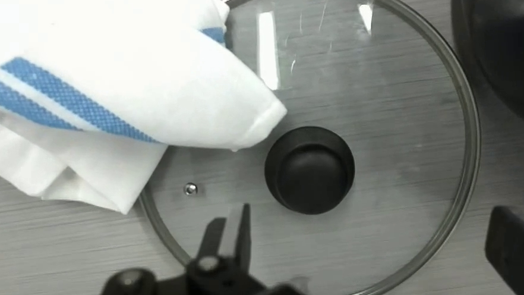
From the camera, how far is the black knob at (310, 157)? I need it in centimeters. 25.7 cm.
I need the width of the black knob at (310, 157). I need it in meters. 0.055 m.
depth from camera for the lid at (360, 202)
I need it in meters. 0.328 m.
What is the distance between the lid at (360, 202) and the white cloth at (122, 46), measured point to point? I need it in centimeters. 19.7 cm.
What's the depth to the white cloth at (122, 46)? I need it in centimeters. 20.9 cm.
